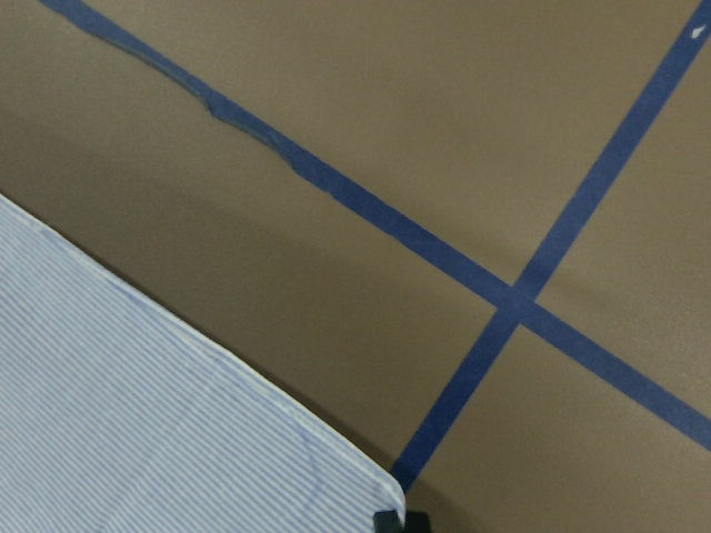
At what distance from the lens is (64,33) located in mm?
213

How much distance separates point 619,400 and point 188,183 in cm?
19.0

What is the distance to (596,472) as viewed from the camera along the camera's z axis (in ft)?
0.645

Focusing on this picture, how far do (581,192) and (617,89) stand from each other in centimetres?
4.3

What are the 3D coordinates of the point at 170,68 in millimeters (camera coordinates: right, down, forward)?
(-76, -81, 210)

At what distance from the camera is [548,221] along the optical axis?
7.92 inches

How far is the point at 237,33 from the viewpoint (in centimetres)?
20.9

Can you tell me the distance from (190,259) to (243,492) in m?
0.092

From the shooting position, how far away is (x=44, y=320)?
0.206 m

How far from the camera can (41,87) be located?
212 millimetres

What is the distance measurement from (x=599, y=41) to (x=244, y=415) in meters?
0.201

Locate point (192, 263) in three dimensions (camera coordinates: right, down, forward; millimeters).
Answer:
(-66, 0, 207)

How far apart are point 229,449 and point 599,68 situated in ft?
0.677

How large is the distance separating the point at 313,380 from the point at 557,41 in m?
0.165

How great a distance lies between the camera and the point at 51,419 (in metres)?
0.203

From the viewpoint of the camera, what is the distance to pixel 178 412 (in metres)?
0.199

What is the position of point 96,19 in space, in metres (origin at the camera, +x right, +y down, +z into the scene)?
(-0.108, -0.102, 0.212)

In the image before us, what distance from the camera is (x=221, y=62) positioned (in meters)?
0.209
